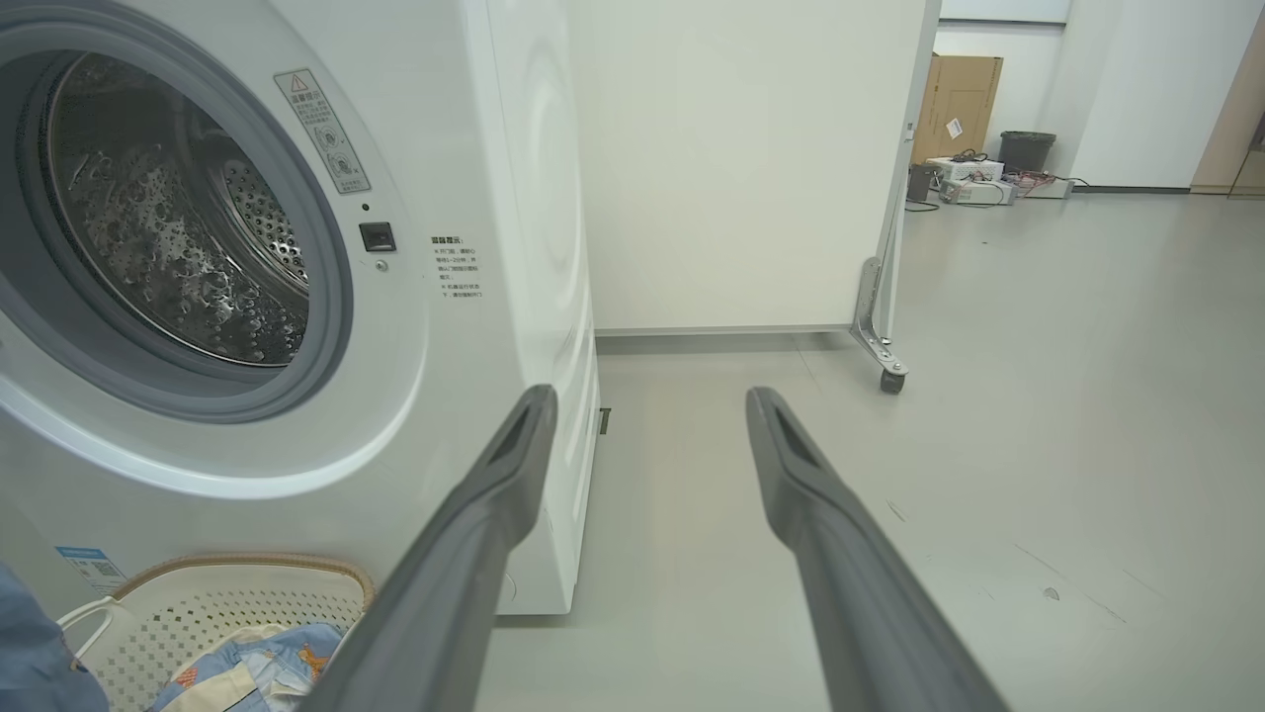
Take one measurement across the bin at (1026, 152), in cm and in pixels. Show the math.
Real size: about 24.7 cm
Edge pixels: (1000, 151), (1048, 153)
Size in the image = sqrt((1048 - 1000)^2 + (153 - 151)^2) = 48 px
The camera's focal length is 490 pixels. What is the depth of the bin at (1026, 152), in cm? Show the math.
Distance = focal length * real size / size in the image = 490 * 24.7 / 48 = 252.1 cm
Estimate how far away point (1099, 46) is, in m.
2.226
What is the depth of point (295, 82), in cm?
30.0
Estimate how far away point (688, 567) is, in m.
0.646
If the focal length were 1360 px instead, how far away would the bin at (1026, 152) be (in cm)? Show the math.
Distance = focal length * real size / size in the image = 1360 * 24.7 / 48 = 699.8 cm
